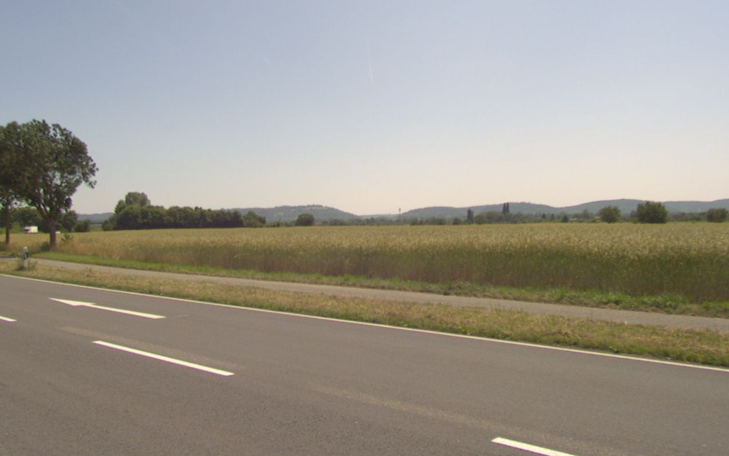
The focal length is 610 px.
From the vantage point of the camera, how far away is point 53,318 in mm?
10507

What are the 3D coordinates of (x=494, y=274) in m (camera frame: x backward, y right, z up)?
(-17.24, 3.57, -1.26)

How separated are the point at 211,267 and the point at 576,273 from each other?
15.7 m

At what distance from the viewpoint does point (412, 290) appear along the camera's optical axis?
16714mm

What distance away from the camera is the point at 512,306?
13.5m

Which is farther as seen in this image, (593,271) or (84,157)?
(84,157)

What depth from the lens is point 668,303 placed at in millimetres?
13028

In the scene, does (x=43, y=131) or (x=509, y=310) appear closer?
(x=509, y=310)

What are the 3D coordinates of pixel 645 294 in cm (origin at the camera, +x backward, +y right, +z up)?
(-1471, 646, -150)

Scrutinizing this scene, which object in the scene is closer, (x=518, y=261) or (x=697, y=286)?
(x=697, y=286)

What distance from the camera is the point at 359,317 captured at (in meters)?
11.0

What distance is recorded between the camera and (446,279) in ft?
59.2

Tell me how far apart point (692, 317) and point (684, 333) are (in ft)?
9.64

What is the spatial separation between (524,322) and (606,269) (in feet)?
20.6

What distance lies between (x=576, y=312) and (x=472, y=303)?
235cm

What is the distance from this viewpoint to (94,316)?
10878 mm

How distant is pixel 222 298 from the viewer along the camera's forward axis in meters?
13.9

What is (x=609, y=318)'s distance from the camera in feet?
38.0

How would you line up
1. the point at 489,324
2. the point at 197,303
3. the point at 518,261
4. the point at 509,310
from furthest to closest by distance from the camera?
the point at 518,261
the point at 197,303
the point at 509,310
the point at 489,324

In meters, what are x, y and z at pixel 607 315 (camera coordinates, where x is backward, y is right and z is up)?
(-12.35, 4.72, -1.65)

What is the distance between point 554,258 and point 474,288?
2382mm

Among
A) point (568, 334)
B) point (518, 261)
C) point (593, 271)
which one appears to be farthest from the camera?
point (518, 261)

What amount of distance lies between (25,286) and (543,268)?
15242 mm
